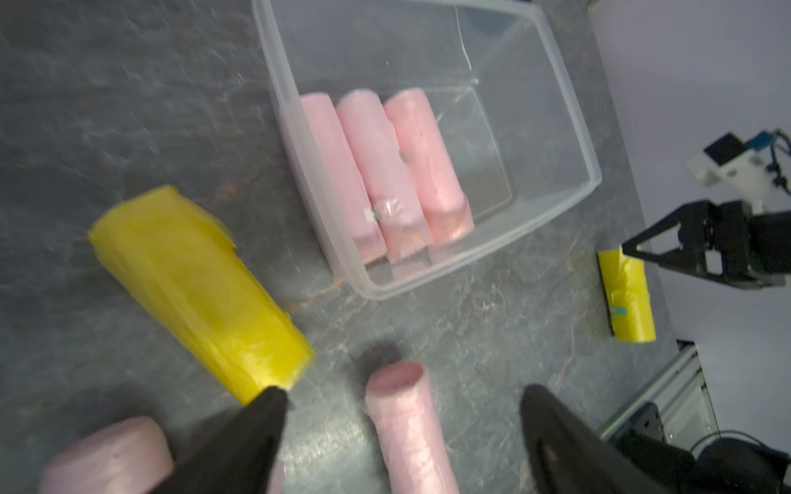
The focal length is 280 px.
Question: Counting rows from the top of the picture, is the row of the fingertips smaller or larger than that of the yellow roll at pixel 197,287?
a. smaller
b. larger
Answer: b. larger

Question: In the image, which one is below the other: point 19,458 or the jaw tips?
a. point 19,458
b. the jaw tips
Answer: a. point 19,458

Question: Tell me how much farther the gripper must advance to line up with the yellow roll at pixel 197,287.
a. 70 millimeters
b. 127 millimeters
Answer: a. 70 millimeters

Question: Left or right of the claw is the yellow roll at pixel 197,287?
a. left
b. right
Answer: a. left

